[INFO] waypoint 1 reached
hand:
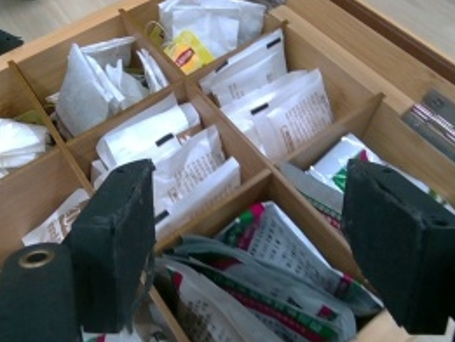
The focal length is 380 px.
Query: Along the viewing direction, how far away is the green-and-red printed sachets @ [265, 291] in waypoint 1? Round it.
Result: 14 centimetres
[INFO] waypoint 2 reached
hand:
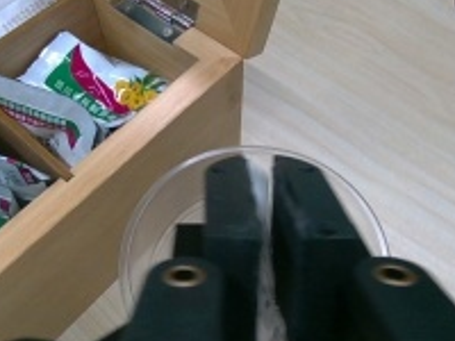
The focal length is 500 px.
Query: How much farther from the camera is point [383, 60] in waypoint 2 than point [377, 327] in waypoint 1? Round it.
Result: 16 centimetres
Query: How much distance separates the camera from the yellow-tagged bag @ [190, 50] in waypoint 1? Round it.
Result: 22 centimetres
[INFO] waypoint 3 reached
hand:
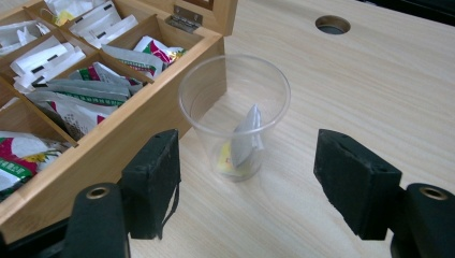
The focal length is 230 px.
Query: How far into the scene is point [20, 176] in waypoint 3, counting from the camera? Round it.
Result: 14 centimetres
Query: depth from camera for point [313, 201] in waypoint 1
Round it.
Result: 16 centimetres
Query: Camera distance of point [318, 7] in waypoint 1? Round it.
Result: 21 centimetres
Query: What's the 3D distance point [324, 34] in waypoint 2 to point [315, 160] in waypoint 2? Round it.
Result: 9 centimetres
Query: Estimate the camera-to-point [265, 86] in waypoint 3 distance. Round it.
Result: 17 centimetres
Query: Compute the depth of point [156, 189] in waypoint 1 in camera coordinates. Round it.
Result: 18 centimetres
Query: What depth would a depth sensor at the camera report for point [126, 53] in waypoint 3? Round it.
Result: 20 centimetres
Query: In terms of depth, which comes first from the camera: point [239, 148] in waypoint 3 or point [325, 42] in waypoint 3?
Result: point [239, 148] in waypoint 3
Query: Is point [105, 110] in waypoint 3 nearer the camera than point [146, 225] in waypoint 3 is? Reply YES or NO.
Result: NO
